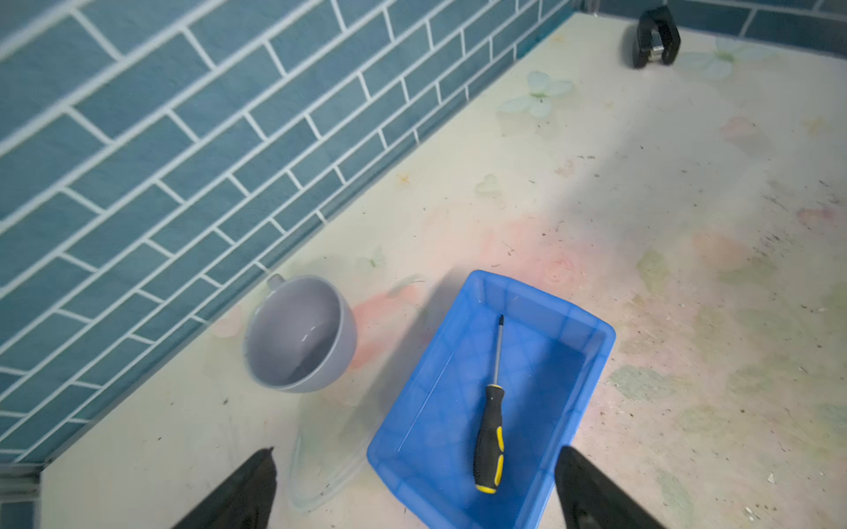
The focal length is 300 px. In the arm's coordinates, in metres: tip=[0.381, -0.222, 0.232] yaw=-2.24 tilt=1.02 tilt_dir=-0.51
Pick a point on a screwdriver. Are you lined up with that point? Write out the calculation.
Screwdriver: pixel (489, 439)
Going straight down, the gripper lands at: (471, 464)
Offset right in the image ≈ 0.019 m
Offset up in the image ≈ 0.018 m
Image right, in the arm's axes = (cos(yaw), sin(yaw)) = (cos(-2.24), sin(-2.24)) = (-0.620, -0.784)
Image up, in the arm's axes = (-sin(yaw), cos(yaw)) = (0.784, -0.620)
Move = offset right × image right + offset up × image up = 0.019 × (-0.620, -0.784) + 0.018 × (0.784, -0.620) = (0.002, -0.026) m
New position = tip + move = (0.381, -0.222) + (0.002, -0.026) = (0.383, -0.248) m
Length of the move = √(0.002² + (-0.026)²) = 0.026 m
Lined up (within 0.02 m)? 0.026 ≥ 0.02, so no
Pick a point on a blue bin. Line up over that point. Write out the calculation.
Blue bin: pixel (557, 342)
Going straight down, the gripper lands at: (471, 464)
Offset right in the image ≈ 0.099 m
Offset up in the image ≈ 0.101 m
Image right, in the arm's axes = (cos(yaw), sin(yaw)) = (cos(-2.24), sin(-2.24)) = (-0.620, -0.784)
Image up, in the arm's axes = (-sin(yaw), cos(yaw)) = (0.784, -0.620)
Move = offset right × image right + offset up × image up = 0.099 × (-0.620, -0.784) + 0.101 × (0.784, -0.620) = (0.018, -0.140) m
New position = tip + move = (0.381, -0.222) + (0.018, -0.140) = (0.399, -0.362) m
Length of the move = √(0.018² + (-0.140)²) = 0.141 m
Lined up before the move (within 0.02 m)? 0.141 ≥ 0.02, so no
